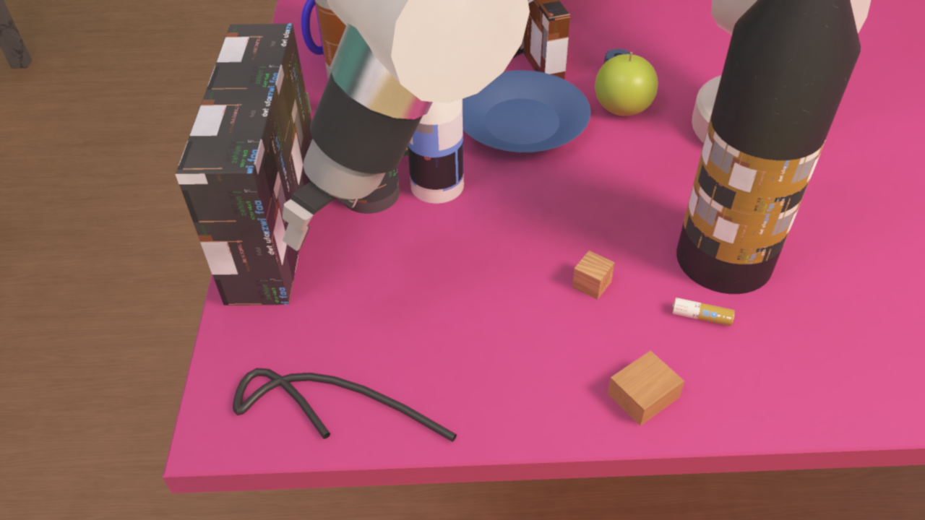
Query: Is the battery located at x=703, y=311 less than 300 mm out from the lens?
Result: No
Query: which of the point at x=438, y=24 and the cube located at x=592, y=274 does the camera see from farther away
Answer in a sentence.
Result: The cube located at x=592, y=274 is deeper.
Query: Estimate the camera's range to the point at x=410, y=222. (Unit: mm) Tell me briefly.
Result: Close to 787 mm.
